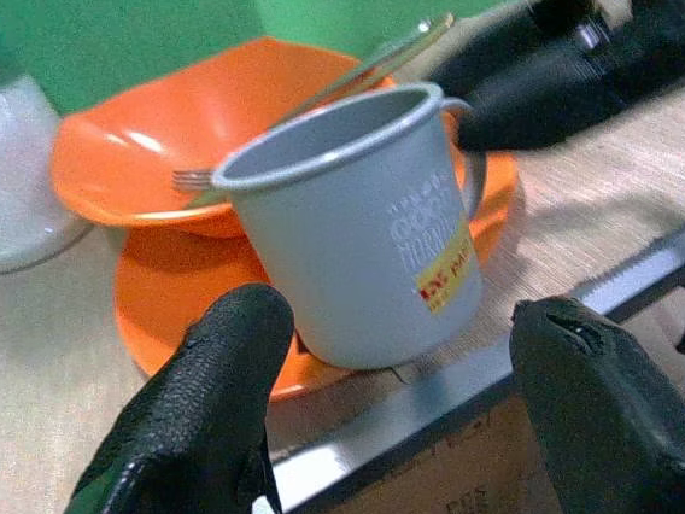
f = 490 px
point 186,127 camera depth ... 32 cm
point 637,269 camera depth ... 20 cm
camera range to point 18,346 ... 26 cm
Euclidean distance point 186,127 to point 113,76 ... 10 cm
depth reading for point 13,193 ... 30 cm
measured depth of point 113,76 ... 37 cm
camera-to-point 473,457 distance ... 52 cm
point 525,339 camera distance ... 9 cm
